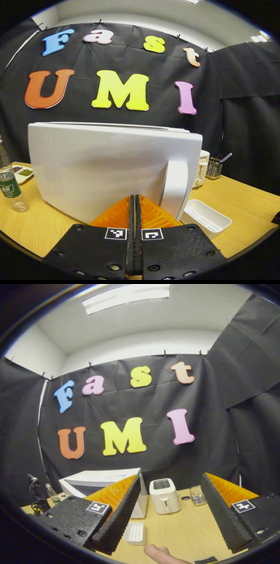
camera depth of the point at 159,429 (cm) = 99.8
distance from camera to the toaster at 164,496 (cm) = 47.5
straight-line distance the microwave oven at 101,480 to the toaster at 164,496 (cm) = 30.4
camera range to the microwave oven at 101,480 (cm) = 52.9
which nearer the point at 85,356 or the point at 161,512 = point at 161,512
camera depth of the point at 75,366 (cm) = 166.0
